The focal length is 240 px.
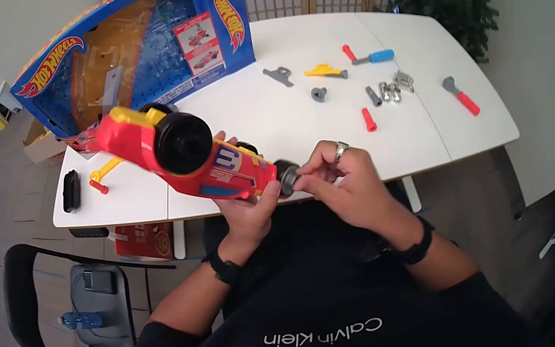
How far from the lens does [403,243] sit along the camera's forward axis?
10.05 inches

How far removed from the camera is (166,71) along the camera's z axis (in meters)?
0.492

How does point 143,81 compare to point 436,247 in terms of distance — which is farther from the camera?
point 143,81

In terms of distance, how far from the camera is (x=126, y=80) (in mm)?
442

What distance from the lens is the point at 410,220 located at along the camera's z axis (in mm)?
254

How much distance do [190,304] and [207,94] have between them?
0.444 m

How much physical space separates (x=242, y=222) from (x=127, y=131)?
0.605ft

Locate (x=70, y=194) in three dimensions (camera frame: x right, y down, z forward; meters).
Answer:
(-0.522, 0.065, 0.420)

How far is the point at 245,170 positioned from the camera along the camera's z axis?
0.235 m

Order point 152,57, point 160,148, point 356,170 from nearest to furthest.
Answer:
point 160,148
point 356,170
point 152,57

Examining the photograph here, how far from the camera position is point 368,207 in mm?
249

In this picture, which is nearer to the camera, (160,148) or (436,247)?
(160,148)

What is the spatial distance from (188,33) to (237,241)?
399 mm

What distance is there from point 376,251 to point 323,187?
0.137 m

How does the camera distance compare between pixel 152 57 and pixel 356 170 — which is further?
pixel 152 57

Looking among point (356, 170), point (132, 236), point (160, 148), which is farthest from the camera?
point (132, 236)

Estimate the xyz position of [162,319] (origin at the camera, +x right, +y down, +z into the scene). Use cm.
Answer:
(-18.3, 24.6, 29.8)

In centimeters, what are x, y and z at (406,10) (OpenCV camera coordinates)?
(68.8, -81.2, 84.4)

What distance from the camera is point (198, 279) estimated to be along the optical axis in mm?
319

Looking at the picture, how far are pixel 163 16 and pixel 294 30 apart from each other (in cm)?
38.8

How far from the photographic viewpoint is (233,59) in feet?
1.666

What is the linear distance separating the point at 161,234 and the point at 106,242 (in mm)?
502

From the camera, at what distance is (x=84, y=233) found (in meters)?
0.423
